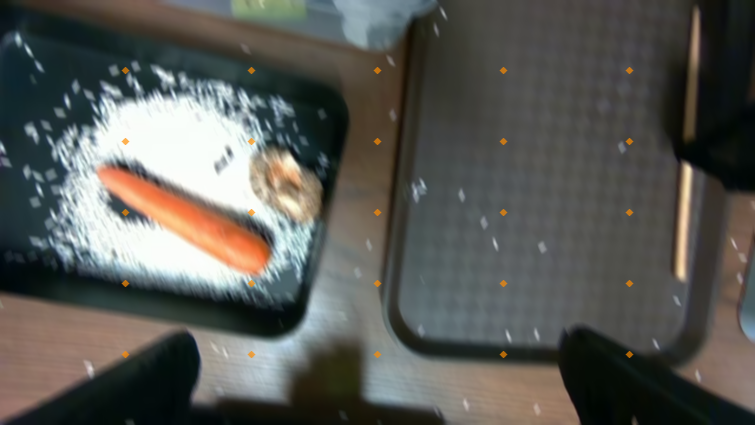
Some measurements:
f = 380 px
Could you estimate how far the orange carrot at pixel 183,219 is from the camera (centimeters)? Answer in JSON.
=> {"result_cm": 27.6}
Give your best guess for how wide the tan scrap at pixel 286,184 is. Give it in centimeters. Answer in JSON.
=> {"result_cm": 3.8}
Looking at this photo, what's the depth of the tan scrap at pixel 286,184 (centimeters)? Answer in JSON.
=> {"result_cm": 28.6}
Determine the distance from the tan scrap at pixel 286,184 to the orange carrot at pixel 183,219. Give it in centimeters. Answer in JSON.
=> {"result_cm": 7.8}
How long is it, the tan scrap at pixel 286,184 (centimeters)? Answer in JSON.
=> {"result_cm": 6.5}
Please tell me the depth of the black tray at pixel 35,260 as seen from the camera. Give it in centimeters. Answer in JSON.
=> {"result_cm": 28.5}
